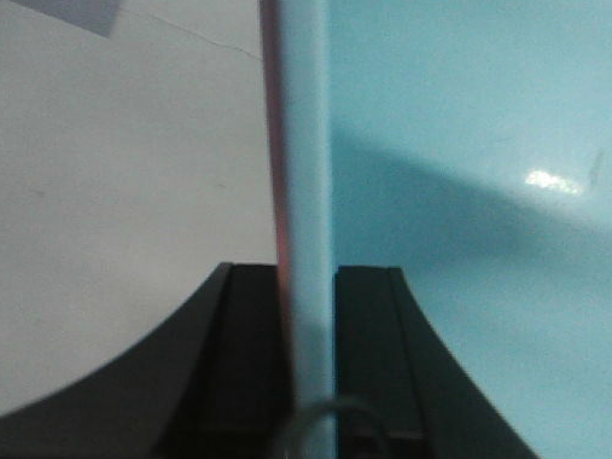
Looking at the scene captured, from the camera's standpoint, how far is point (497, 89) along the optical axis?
161 mm

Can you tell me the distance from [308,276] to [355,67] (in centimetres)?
9.0

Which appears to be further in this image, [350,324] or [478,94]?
[478,94]

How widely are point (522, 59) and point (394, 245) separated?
0.203 feet

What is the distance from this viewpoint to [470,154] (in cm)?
16.5

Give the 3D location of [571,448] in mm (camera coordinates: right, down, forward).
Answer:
(80, 66, 188)

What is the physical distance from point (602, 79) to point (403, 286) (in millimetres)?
99

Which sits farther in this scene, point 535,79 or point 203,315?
point 535,79

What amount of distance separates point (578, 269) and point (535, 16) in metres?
0.073

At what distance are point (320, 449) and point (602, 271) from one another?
0.398ft

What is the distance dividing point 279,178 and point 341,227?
0.290 feet

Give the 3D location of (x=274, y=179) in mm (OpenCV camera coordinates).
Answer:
(-5, -7, 85)

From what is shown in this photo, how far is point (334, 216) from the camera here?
0.172m

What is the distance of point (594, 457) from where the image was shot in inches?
7.38

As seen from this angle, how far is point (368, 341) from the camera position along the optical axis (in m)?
0.089

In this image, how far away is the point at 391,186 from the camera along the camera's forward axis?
0.167 metres

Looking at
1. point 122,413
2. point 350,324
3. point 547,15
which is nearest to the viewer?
point 122,413

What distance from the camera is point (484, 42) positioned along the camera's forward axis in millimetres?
158

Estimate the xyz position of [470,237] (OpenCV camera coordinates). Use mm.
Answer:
(47, 2, 172)

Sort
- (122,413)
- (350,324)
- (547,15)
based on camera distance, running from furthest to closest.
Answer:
(547,15), (350,324), (122,413)

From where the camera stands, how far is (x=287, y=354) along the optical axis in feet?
0.293

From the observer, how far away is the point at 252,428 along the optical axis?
76 mm

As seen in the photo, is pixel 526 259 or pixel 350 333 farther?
pixel 526 259
